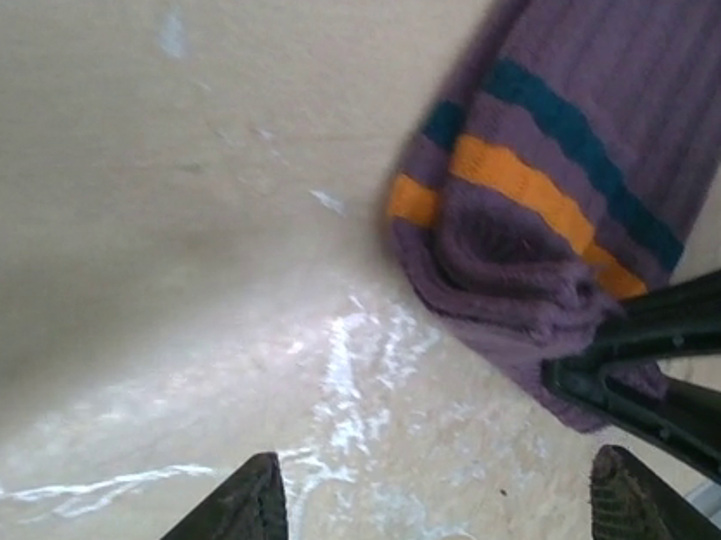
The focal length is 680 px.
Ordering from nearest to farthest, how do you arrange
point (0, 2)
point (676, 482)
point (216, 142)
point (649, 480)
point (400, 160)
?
1. point (649, 480)
2. point (0, 2)
3. point (216, 142)
4. point (400, 160)
5. point (676, 482)

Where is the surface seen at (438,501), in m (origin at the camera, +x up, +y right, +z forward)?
(-0.061, 0.021, 0.177)

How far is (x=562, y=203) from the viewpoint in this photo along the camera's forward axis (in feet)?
0.547

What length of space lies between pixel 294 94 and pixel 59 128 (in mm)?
43

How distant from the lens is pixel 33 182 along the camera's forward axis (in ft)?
0.386

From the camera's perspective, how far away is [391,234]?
153 mm

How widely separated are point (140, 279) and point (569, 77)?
0.109m

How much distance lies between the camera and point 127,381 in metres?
0.132

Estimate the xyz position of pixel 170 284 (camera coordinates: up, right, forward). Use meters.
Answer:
(-0.003, -0.036, 0.132)

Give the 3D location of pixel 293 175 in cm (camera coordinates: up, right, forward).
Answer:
(1.9, -1.4, 14.0)

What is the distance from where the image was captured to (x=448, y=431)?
174 millimetres

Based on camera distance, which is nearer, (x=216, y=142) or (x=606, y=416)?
(x=216, y=142)

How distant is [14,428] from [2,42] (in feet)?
0.214

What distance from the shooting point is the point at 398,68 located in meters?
0.146

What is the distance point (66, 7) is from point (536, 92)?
9.9cm

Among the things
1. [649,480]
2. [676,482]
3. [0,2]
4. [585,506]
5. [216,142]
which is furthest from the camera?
[676,482]

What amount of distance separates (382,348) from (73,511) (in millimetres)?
70

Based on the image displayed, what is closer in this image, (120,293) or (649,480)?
(649,480)

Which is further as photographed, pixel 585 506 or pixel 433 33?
pixel 585 506

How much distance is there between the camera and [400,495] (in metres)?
0.171

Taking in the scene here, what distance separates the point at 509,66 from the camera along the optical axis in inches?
5.99

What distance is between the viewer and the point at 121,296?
5.05 inches
